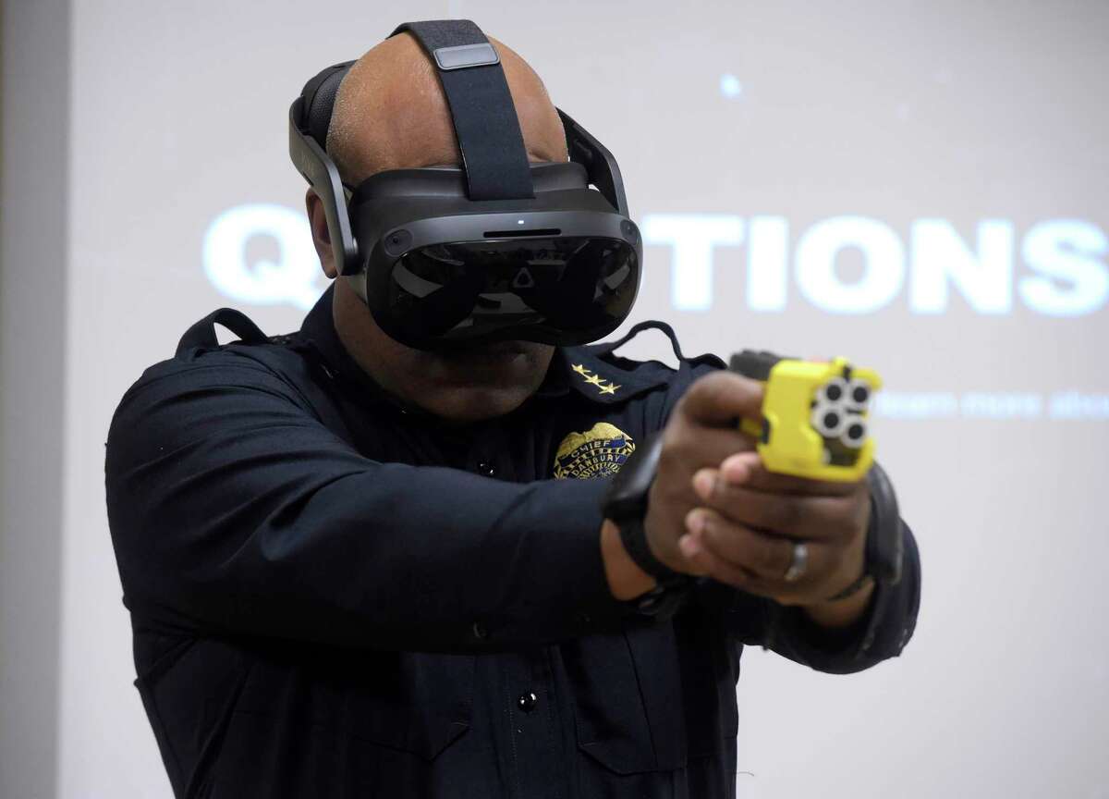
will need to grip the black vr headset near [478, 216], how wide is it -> The estimated width of the black vr headset near [478, 216] is 0.6 feet.
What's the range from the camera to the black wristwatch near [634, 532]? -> The range from the camera to the black wristwatch near [634, 532] is 3.3 feet.
